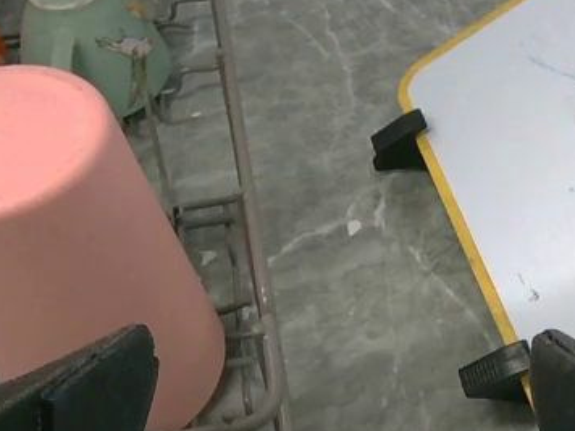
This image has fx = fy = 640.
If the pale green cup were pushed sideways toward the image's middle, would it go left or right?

right

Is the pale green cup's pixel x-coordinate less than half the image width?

yes

